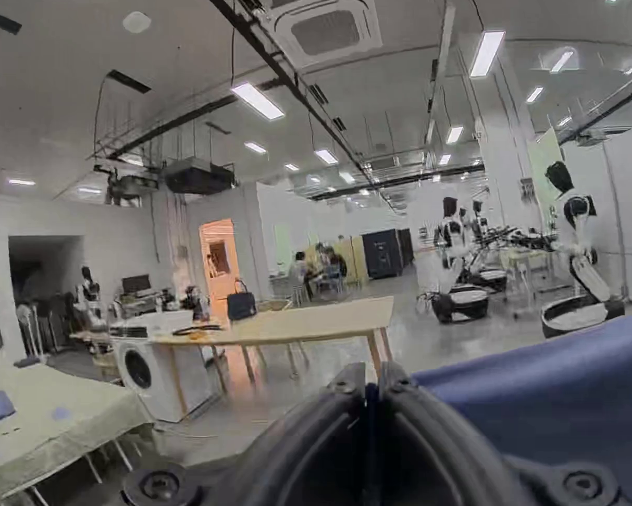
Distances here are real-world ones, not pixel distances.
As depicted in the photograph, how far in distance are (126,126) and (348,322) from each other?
24.788ft

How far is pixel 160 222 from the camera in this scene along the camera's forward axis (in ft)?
23.733

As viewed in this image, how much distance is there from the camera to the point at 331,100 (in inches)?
278.33

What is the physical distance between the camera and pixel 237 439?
5.971 ft

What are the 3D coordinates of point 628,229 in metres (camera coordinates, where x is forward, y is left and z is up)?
(1.777, -3.046, 0.192)

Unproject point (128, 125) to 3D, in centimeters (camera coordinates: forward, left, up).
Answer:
(615.2, 486.1, 303.5)

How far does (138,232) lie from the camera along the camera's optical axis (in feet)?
22.783

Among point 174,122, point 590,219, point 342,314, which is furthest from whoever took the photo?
point 174,122

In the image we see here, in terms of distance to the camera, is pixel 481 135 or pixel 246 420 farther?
pixel 481 135

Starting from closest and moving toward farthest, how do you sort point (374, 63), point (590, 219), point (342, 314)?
point (342, 314) → point (590, 219) → point (374, 63)

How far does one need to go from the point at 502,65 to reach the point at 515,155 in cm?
202.8

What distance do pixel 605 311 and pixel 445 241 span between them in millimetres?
2108

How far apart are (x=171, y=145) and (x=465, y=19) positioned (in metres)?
7.435

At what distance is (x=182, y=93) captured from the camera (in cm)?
563.8

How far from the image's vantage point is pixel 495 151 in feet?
15.538

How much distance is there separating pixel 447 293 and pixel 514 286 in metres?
1.462

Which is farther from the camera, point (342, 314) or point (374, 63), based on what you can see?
point (374, 63)

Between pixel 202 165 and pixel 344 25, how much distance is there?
190.83 inches

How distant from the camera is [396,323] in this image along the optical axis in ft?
13.236

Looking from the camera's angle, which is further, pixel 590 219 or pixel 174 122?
pixel 174 122

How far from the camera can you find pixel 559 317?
5.722 ft

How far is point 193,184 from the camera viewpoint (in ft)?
21.926

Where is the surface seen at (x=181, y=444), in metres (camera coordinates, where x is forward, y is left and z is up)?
(1.769, 1.038, -1.388)
